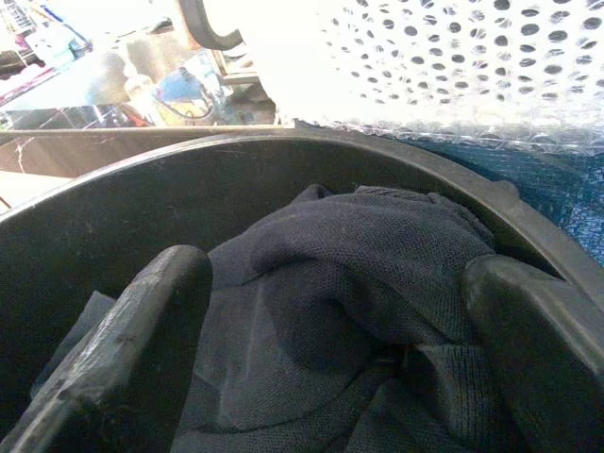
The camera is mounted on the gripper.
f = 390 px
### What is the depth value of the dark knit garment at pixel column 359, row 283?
About 11.8 cm.

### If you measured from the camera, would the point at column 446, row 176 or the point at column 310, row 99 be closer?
The point at column 446, row 176.

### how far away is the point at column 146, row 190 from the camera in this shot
About 22.5 cm.

